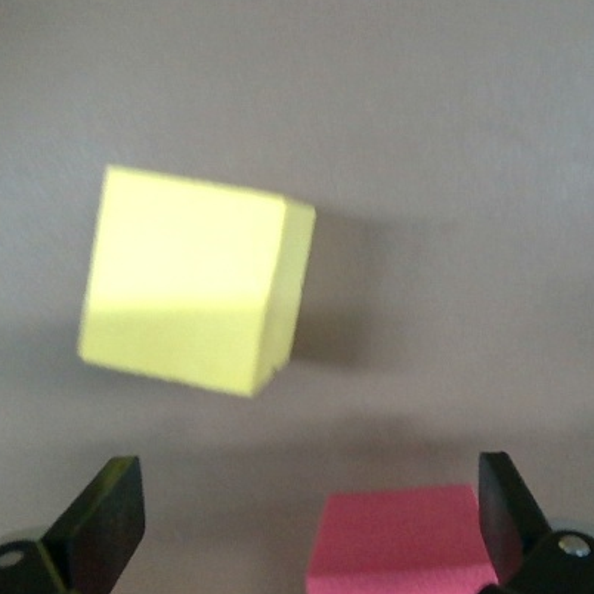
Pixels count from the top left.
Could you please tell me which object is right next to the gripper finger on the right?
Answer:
The pinkish-red block
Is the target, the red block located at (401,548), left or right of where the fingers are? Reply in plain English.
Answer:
It's right for the red block located at (401,548).
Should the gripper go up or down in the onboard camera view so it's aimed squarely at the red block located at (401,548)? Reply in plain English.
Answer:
The gripper should go down.
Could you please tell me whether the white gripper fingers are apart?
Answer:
The gripper fingers are apart, but they are black rather than white.
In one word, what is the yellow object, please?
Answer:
Block
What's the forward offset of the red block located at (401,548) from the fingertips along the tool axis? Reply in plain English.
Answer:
Looks like 0.014 metres.
